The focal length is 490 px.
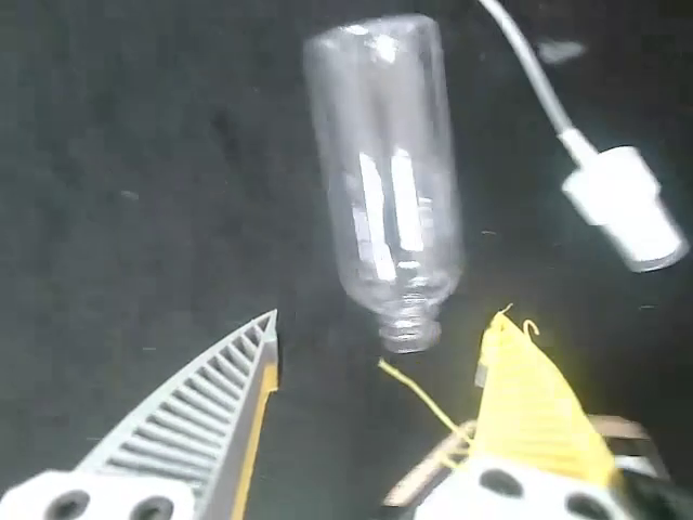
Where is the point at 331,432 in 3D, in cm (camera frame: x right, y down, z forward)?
(-0.1, 8.3, 22.8)

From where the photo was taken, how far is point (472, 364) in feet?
0.687

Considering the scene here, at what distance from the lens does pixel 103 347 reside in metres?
0.238

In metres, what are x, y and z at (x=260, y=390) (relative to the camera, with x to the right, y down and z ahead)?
(-0.017, 0.031, 0.112)

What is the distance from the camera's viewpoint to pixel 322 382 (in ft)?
0.731

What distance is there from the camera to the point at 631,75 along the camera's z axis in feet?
0.576

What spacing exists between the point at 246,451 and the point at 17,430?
0.745ft

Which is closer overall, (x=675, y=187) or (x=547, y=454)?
(x=547, y=454)

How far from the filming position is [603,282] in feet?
0.639

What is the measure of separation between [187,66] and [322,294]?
0.355 feet

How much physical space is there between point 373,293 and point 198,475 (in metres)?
0.134

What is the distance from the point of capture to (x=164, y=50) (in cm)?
20.0

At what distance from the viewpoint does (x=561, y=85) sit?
0.595 ft

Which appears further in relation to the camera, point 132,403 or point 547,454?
point 132,403

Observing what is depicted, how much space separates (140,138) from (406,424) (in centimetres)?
17.0

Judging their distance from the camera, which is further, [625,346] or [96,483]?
[625,346]

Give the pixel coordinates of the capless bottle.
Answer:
[384,163]

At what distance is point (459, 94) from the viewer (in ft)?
0.609
